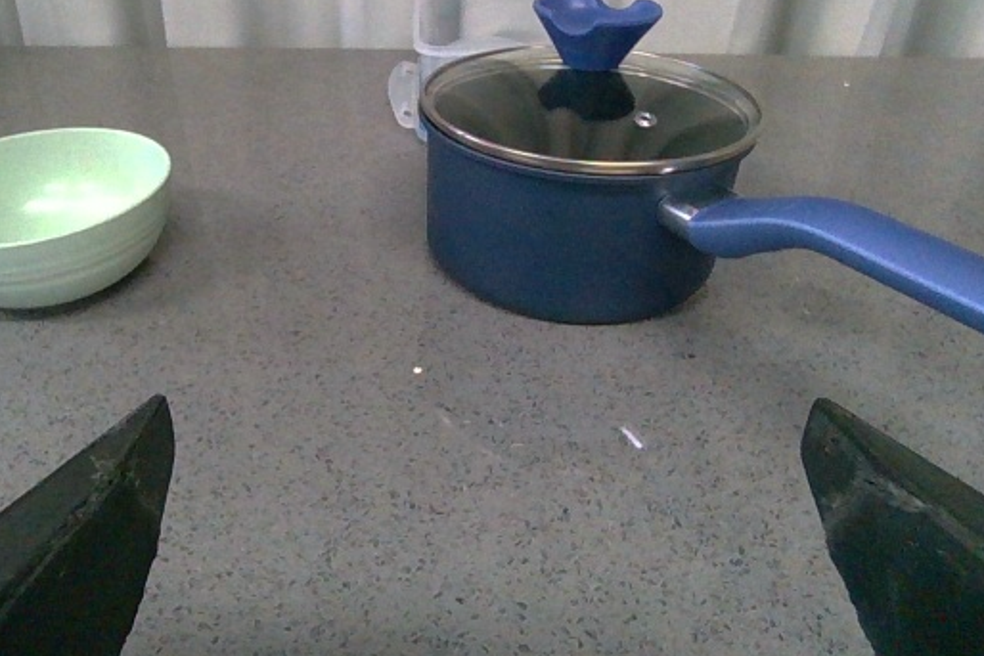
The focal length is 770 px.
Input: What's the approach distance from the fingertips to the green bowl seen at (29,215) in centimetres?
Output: 31.2 centimetres
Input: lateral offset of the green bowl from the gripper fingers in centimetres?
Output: Left by 22.9 centimetres
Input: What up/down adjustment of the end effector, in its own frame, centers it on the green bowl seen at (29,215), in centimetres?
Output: Down by 13.4 centimetres
